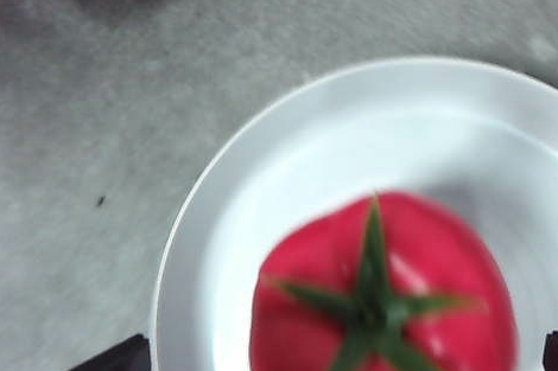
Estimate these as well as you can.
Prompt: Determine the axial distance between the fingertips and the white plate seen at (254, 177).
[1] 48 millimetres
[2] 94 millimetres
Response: 2

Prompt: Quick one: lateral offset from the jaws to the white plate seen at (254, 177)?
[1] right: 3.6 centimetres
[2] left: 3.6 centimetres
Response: 2

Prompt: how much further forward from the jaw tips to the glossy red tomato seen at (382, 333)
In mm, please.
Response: 11 millimetres.

